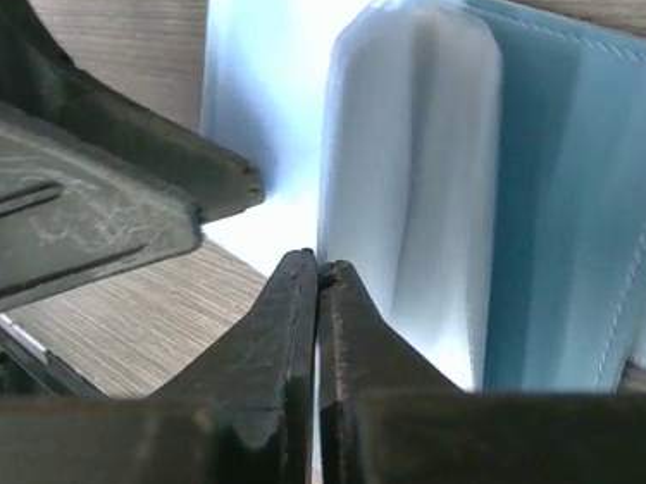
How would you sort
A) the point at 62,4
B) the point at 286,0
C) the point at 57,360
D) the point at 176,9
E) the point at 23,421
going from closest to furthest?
the point at 23,421 → the point at 286,0 → the point at 176,9 → the point at 62,4 → the point at 57,360

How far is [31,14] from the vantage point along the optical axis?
0.786 feet

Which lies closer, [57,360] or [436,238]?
[436,238]

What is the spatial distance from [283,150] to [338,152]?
0.240 feet

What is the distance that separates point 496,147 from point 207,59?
0.115 meters

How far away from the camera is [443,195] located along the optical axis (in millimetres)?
156

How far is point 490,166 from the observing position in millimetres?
158

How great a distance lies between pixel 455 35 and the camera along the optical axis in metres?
0.149

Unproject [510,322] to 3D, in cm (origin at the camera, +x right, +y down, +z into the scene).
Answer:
(4.3, 1.8, 17.4)

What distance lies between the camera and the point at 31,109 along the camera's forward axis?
8.99 inches

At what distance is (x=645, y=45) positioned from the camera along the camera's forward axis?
139 millimetres

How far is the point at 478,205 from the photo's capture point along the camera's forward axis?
159mm

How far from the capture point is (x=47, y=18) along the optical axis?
33.0cm

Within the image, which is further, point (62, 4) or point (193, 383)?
point (62, 4)

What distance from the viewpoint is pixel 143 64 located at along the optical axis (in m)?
0.278

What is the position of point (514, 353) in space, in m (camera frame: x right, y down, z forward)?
(0.045, 0.026, 0.175)

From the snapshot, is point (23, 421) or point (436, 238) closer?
point (23, 421)

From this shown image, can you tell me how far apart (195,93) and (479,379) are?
0.142m

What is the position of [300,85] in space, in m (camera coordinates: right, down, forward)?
(-0.006, -0.044, 0.207)

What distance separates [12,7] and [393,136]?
0.154m

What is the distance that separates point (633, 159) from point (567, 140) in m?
0.014

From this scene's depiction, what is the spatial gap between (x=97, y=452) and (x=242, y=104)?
19.9cm

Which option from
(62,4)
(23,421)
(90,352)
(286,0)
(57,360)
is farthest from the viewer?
(57,360)
